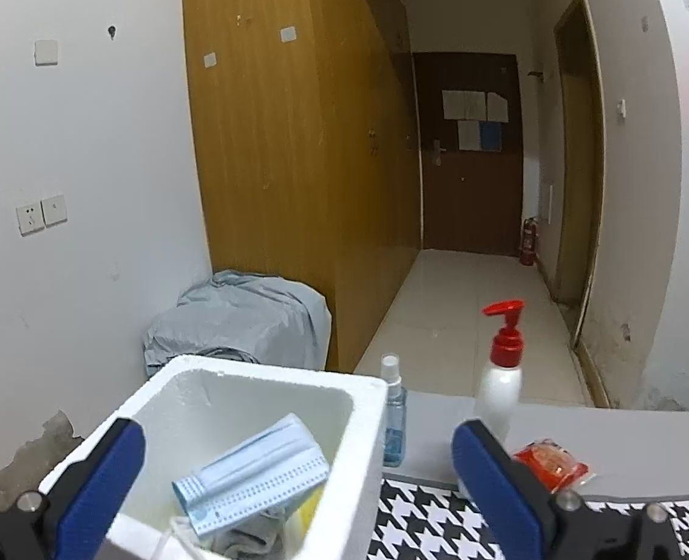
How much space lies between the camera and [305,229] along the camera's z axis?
1.425 metres

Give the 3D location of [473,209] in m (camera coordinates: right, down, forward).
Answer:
(1.301, -0.715, 3.553)

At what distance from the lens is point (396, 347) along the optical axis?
2.030 meters

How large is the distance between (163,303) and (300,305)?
0.547 meters

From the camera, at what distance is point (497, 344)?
28.7 centimetres

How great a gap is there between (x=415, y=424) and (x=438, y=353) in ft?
5.222

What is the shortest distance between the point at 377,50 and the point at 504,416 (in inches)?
88.96

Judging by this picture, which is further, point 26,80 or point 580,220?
point 580,220

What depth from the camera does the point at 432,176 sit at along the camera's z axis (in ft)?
11.744

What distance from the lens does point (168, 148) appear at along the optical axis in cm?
129.5

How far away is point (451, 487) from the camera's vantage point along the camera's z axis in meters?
0.329

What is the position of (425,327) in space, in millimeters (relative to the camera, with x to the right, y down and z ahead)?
(503, 284, 2240)

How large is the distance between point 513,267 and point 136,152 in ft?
10.308

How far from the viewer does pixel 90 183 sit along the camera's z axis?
3.185 ft

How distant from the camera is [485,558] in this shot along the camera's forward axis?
24.3 cm

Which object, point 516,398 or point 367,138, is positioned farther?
point 367,138

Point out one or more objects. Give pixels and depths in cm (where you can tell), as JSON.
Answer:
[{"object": "wooden wardrobe", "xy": [285, 144], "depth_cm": 132.4}, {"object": "small blue spray bottle", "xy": [393, 418]}, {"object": "red packet", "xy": [552, 463], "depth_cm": 31.3}]
